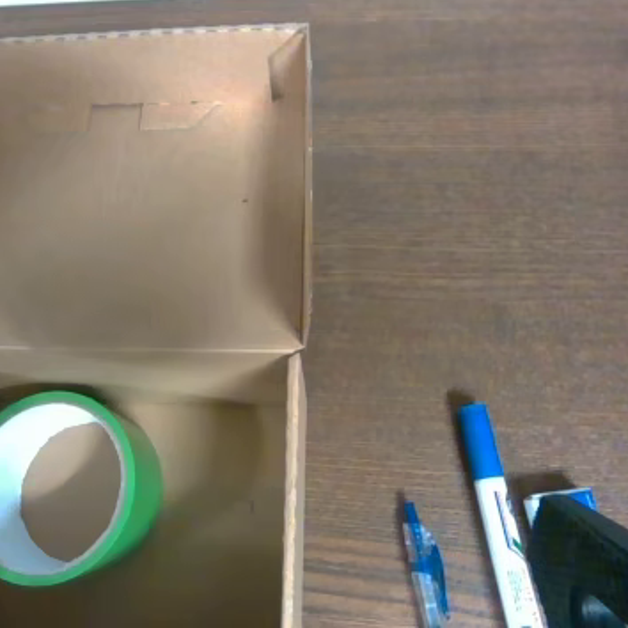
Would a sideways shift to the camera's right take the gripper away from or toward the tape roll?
away from

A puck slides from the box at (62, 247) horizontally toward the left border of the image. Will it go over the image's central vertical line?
no

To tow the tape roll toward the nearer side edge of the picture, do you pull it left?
yes

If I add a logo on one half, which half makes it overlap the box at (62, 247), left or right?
left

